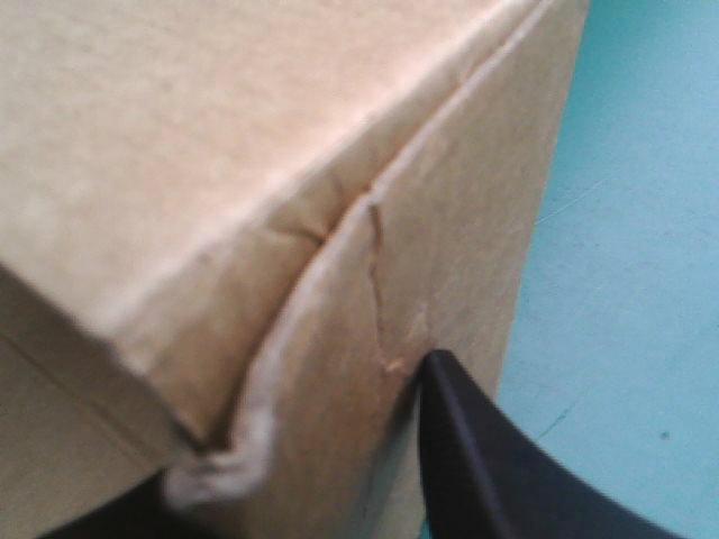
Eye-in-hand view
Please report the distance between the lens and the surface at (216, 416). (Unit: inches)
~2.5 inches

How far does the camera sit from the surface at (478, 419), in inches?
~3.5 inches

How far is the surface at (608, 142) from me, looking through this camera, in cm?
~29.3 centimetres

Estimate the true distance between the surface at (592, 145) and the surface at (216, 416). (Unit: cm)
~27.7 centimetres

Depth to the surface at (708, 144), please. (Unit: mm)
~281 millimetres

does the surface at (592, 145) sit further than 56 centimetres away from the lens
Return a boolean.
False

